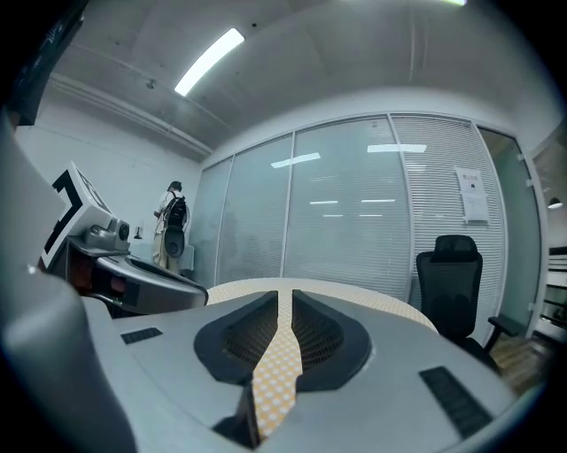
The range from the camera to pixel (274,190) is 1436 mm.
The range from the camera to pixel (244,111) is 1908 mm.
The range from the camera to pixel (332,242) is 1063 mm.
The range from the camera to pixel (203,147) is 2233 mm.
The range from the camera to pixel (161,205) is 1446 mm.
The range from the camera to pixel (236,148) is 1975 mm.
